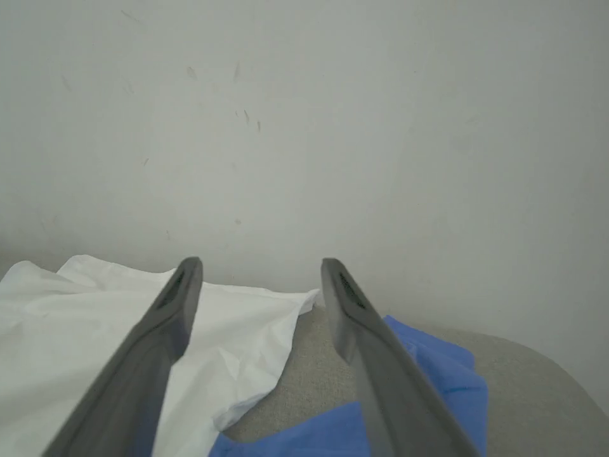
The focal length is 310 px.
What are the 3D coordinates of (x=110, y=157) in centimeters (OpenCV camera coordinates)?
(-31.6, -11.7, 47.2)

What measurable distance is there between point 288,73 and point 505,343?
1.477 ft

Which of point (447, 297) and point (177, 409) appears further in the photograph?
point (447, 297)

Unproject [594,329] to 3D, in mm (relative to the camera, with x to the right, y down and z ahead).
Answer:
(461, 161, 541)

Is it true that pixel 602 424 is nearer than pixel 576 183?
Yes

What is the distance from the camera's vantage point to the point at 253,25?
1.257 feet

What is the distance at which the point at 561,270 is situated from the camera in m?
0.501

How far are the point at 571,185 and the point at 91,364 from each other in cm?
59.5

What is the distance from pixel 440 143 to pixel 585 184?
195mm

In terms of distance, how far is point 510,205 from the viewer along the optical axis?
0.463 meters

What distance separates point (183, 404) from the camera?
0.770 feet

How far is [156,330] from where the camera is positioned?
0.250 ft

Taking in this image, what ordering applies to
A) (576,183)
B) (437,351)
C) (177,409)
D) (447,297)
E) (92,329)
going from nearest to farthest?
(177,409), (92,329), (437,351), (576,183), (447,297)

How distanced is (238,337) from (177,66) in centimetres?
36.3

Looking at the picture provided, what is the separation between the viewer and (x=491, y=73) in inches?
15.45

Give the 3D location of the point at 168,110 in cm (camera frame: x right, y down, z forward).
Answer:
(-19.8, -17.2, 43.4)

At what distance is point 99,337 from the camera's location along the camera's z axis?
0.282 meters

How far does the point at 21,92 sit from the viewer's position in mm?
434

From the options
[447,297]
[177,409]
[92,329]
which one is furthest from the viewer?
[447,297]

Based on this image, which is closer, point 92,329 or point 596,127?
point 92,329

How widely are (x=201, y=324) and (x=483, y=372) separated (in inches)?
11.93

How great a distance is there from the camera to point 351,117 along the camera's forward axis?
0.425 m

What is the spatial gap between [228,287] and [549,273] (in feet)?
1.554
